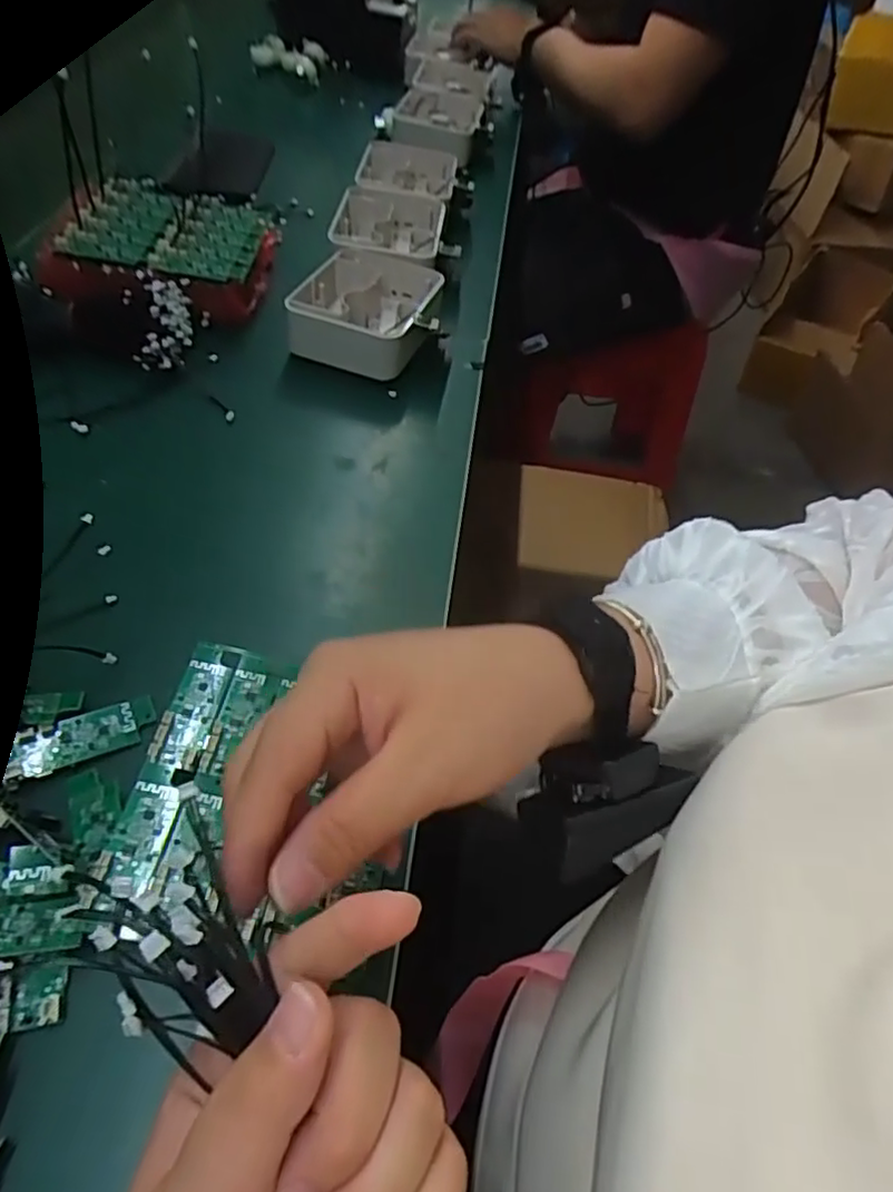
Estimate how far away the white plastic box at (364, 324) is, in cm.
58.6
